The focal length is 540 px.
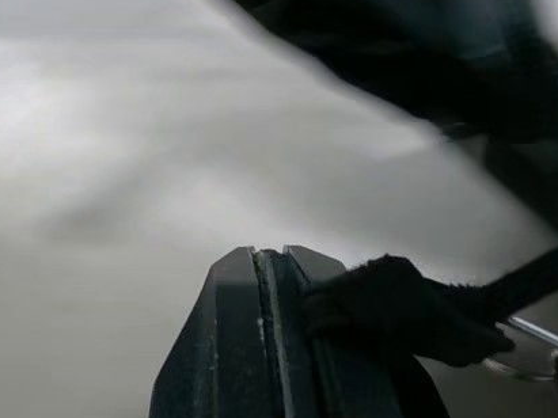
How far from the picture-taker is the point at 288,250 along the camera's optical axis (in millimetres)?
87

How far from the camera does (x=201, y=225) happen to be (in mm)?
129

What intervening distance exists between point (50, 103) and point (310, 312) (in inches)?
4.61

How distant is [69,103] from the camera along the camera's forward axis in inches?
5.96

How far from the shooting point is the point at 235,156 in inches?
5.61

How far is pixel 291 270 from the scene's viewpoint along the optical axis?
79 mm

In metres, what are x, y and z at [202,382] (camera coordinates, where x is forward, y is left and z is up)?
(0.061, 0.009, -0.020)

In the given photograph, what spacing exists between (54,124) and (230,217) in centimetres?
6.0

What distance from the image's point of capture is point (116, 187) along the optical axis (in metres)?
0.135

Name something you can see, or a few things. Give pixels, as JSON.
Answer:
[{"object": "black zipper cord", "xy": [394, 303]}]

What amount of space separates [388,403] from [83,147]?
0.112 metres

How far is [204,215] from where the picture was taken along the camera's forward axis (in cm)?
13.1

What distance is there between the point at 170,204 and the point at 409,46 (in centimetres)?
8.0

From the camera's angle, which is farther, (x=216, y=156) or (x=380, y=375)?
(x=216, y=156)

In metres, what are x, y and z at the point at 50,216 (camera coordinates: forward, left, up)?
(0.126, 0.056, -0.002)

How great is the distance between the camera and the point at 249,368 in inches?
2.41

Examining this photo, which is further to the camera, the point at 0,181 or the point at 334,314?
the point at 0,181
